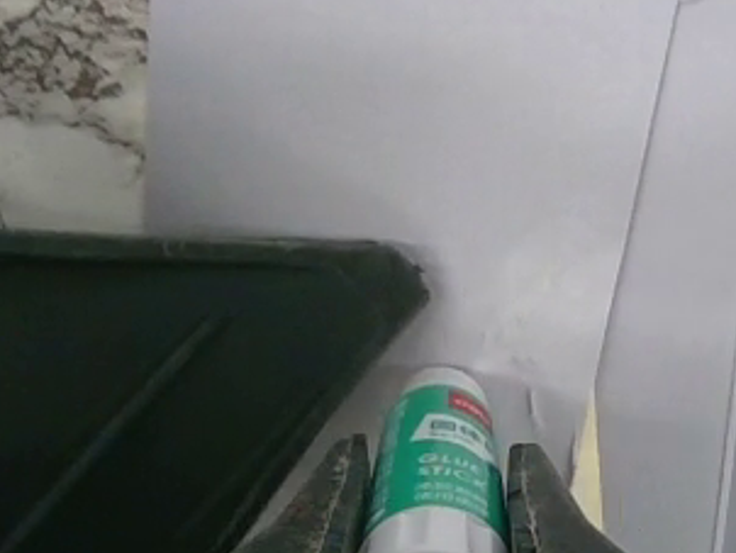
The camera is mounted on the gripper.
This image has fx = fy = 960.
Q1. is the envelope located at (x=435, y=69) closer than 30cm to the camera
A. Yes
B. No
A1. A

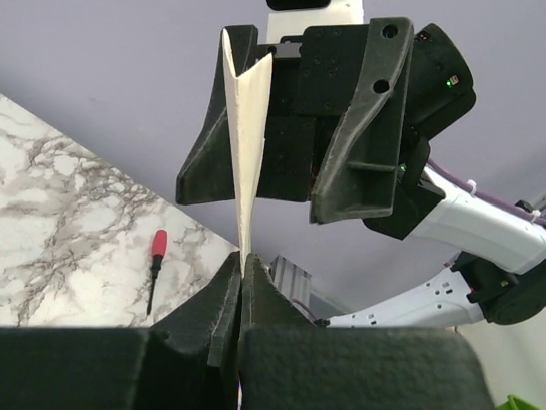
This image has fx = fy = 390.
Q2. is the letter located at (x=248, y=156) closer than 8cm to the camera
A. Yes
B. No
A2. B

